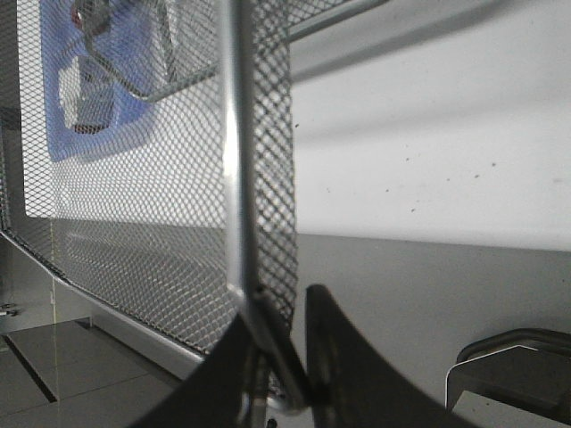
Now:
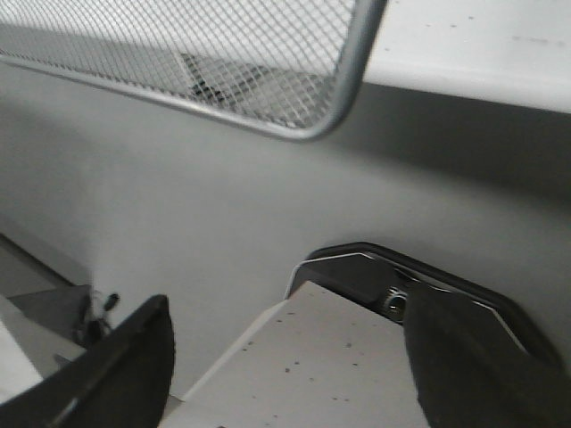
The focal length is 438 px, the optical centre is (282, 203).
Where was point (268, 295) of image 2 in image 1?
hidden
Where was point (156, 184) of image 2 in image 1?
hidden
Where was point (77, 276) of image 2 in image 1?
hidden
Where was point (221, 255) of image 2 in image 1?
hidden
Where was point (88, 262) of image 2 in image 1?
hidden
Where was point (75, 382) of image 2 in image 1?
on the gripper
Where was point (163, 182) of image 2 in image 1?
hidden
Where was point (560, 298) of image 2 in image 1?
out of view
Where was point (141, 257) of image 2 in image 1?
hidden
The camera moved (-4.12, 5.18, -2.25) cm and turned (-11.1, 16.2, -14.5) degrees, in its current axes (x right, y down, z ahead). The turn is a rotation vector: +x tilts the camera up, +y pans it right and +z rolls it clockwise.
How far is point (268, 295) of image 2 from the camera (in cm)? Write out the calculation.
Same point in image 1: hidden, so can't triangulate
Depth by eye: about 123.3 cm
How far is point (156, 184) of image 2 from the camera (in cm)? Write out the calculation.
Same point in image 1: hidden, so can't triangulate
Depth by eye: about 148.5 cm
